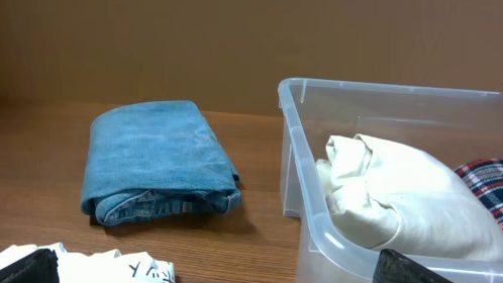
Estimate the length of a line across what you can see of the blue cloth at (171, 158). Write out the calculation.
Actual size ≈ 16.4 cm
Endpoints: (86, 168), (224, 153)
Size in pixels = √((224 - 86)² + (168 - 153)²) = 139 px
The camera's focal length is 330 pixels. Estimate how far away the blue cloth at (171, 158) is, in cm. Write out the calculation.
Distance from the camera = focal length × actual size / size in pixels = 330 × 16.4 / 139 = 38.9 cm
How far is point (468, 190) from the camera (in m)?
0.299
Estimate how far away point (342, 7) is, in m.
0.513
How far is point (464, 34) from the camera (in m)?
0.513
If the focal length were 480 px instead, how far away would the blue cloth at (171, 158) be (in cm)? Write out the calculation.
Distance from the camera = focal length × actual size / size in pixels = 480 × 16.4 / 139 = 56.6 cm
